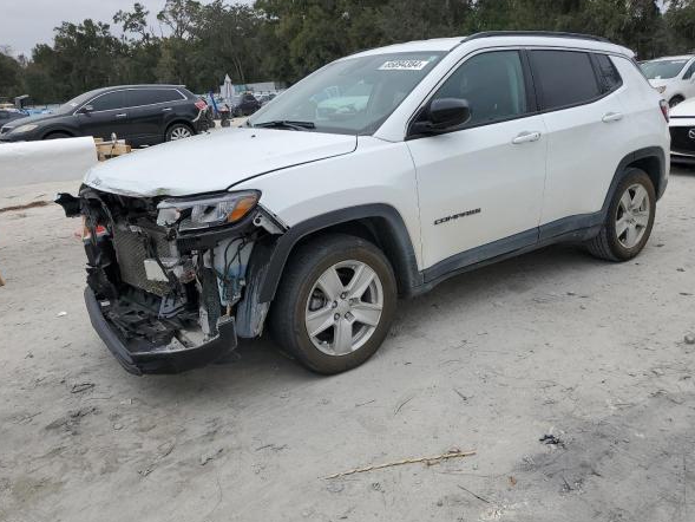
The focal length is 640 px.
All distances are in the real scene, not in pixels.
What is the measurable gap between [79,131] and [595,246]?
473 inches

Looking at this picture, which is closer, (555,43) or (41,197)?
(555,43)

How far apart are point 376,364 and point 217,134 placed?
1959 mm

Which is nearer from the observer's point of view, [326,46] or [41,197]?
[41,197]

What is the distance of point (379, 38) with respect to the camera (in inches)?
2254

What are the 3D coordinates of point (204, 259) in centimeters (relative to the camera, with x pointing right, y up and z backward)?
(-71, 1, -316)

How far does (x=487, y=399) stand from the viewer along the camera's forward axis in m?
3.32

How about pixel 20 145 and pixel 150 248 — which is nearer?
pixel 150 248

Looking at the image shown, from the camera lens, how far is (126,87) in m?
15.1

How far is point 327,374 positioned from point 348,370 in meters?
0.13

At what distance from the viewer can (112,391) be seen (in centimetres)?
370

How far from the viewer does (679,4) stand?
26.8 m

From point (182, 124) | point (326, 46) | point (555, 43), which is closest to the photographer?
point (555, 43)

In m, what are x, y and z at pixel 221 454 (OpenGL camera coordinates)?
(-0.60, -0.91, -3.02)

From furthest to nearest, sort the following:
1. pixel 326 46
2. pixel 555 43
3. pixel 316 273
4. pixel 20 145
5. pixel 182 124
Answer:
1. pixel 326 46
2. pixel 182 124
3. pixel 20 145
4. pixel 555 43
5. pixel 316 273

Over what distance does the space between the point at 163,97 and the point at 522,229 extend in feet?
42.6

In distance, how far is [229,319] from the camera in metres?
3.19

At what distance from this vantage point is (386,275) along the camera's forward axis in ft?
12.2

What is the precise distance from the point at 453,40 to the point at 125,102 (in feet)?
40.1

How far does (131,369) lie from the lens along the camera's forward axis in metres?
3.25

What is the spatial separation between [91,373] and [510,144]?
3.03 metres

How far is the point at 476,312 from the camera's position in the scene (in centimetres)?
450

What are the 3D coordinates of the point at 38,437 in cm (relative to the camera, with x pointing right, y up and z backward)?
(-159, -91, -328)
